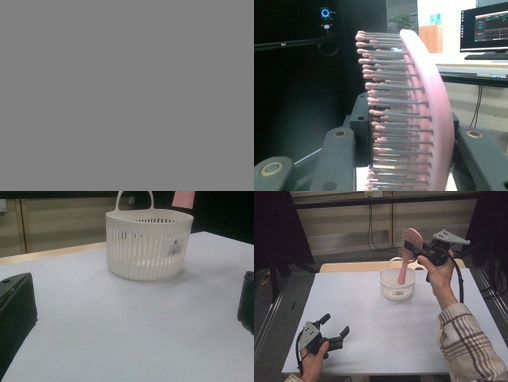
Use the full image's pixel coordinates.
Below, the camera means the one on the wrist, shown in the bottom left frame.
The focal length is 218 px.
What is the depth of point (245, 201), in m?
1.004
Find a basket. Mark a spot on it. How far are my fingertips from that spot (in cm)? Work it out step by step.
Where the fingertips would meet: at (134, 281), depth ≈ 11.4 cm
Basket: at (148, 247), depth ≈ 33.4 cm
Ahead = object depth − fingertip depth = 33.4 − 11.4 = 22.0 cm
Right of the fingertips ≈ 4.1 cm
Down from the fingertips ≈ -3.8 cm
Distance = √(ahead² + right² + down²) = √(22.0² + 4.1² + (-3.8)²) = 22.7 cm
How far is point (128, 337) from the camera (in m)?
0.240
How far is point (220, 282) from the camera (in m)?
0.375
